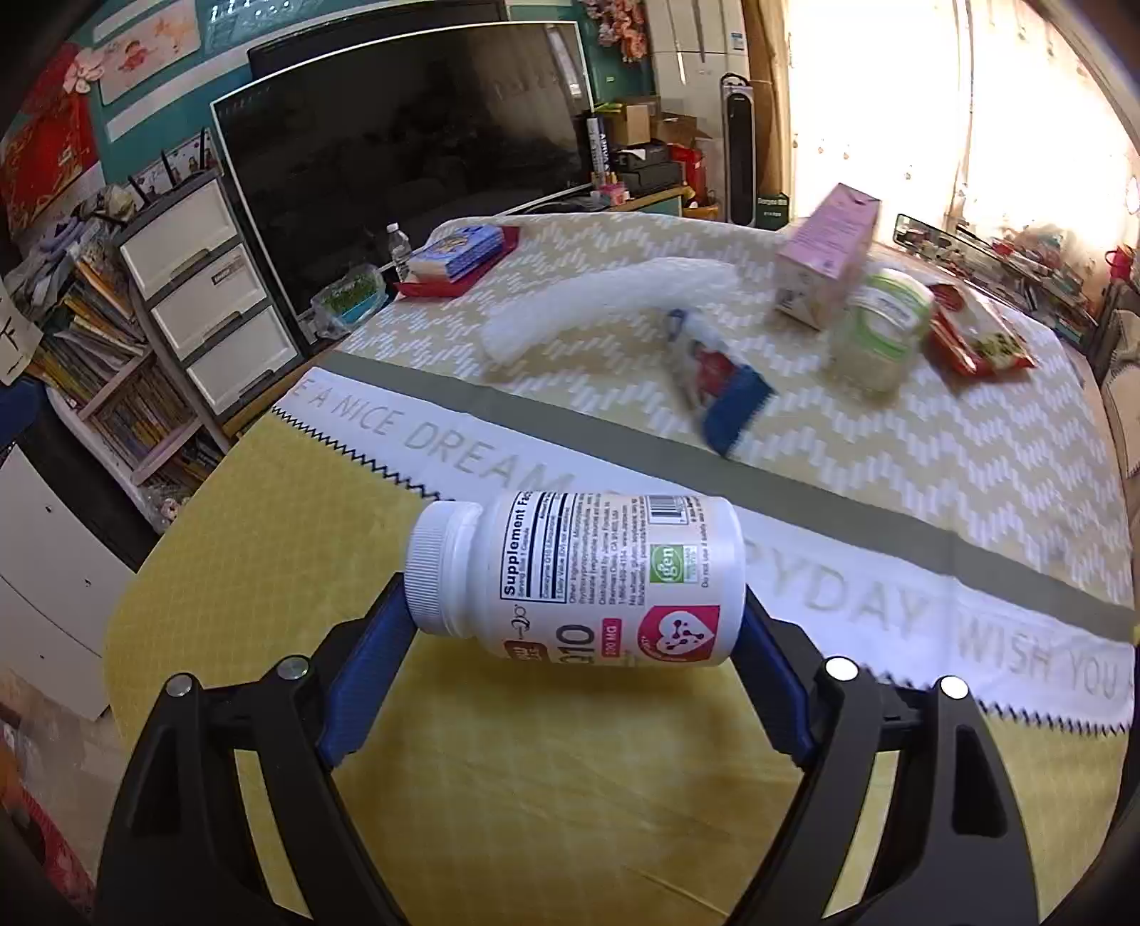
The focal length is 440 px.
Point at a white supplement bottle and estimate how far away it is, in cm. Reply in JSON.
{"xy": [578, 578], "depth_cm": 9.6}
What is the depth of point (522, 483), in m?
0.196
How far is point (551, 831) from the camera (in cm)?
10.1
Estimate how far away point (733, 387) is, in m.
0.173
